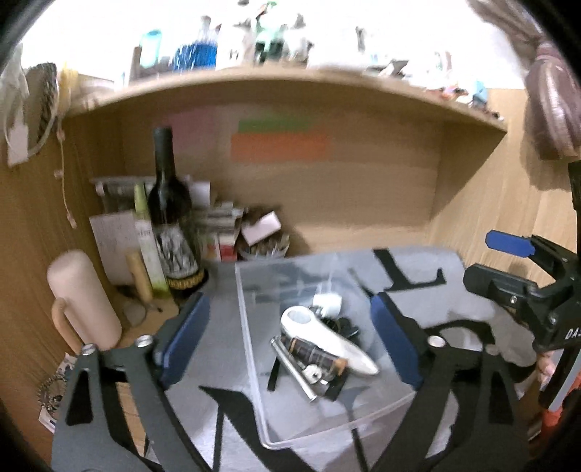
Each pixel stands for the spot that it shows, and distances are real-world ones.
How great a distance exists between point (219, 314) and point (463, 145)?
0.63 metres

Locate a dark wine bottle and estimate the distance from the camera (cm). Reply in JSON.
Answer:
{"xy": [171, 218], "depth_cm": 28.1}

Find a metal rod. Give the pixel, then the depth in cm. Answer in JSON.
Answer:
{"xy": [294, 370], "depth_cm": 23.1}

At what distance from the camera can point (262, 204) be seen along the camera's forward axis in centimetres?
49.0

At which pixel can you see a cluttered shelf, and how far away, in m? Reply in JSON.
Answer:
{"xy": [291, 76], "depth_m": 0.204}

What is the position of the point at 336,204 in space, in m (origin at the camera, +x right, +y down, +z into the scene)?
(0.108, -0.071, 0.510)

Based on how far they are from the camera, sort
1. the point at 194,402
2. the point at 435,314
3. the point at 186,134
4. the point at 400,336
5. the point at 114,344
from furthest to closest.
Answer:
the point at 186,134 > the point at 435,314 > the point at 114,344 > the point at 194,402 > the point at 400,336

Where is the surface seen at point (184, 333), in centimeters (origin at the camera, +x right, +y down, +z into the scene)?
(-4.2, 3.9, 7.5)

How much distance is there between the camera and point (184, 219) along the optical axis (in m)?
0.29

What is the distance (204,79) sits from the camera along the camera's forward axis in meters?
0.19

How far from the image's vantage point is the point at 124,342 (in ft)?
0.84

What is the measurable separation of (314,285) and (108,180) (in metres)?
0.41

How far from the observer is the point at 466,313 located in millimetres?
304

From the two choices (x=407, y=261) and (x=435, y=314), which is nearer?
(x=435, y=314)

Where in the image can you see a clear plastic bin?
(251, 327)

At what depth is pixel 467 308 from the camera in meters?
0.31

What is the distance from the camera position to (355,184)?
49.5cm

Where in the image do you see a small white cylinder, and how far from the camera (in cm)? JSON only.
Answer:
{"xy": [327, 301], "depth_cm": 31.8}

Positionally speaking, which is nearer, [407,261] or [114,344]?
[114,344]

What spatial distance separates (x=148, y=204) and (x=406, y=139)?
1.808 feet

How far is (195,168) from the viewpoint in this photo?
436 mm

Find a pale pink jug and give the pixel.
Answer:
(82, 301)

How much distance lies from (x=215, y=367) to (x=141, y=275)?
21.5cm
